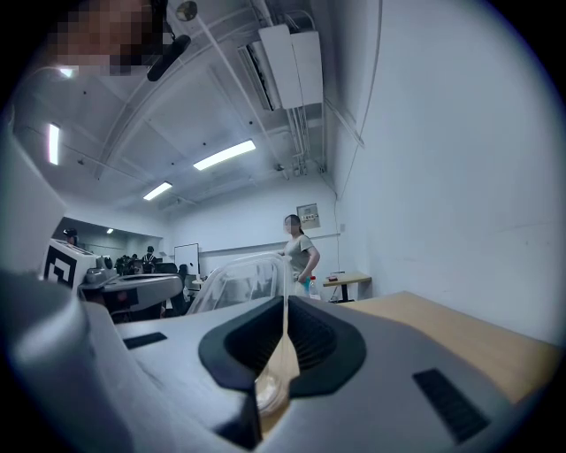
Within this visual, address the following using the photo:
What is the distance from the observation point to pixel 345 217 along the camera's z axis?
234.9cm

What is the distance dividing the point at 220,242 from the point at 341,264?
303.6 centimetres

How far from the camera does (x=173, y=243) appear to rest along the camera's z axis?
387.9 centimetres

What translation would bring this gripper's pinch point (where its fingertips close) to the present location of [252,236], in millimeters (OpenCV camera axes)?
(-792, 127, 3082)

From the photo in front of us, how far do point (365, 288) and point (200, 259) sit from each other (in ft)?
13.509

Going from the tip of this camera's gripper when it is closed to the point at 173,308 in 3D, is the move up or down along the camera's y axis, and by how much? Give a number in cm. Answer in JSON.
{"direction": "down", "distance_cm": 110.7}

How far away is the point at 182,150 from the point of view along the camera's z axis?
217.6cm

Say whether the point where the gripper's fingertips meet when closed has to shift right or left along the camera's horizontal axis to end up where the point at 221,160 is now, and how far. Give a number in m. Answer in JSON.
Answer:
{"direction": "left", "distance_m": 1.099}

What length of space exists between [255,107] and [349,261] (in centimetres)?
317.5

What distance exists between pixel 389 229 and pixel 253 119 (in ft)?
8.522

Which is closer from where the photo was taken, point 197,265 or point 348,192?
point 348,192

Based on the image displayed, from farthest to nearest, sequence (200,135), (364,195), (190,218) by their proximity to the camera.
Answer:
(190,218)
(200,135)
(364,195)

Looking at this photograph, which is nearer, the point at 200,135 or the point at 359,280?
the point at 359,280

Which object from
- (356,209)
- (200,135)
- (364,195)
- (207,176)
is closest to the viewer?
(364,195)

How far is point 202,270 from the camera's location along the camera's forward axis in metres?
3.455

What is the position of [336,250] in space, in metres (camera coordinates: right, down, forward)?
(1.070, 0.450, 2.662)

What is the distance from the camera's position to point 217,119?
5.784ft

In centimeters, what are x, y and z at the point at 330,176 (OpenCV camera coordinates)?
(107.2, -125.8, 295.8)

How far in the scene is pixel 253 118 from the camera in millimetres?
1897

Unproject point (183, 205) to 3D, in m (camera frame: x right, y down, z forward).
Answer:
(-3.587, -0.834, 3.994)

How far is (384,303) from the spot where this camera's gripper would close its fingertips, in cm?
88.5

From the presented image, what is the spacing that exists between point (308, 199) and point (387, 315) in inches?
108.16

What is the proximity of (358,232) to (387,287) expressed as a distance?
0.891 metres

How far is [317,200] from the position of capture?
2.945 meters

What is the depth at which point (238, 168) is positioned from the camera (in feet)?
9.716

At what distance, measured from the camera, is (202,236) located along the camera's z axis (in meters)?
3.566
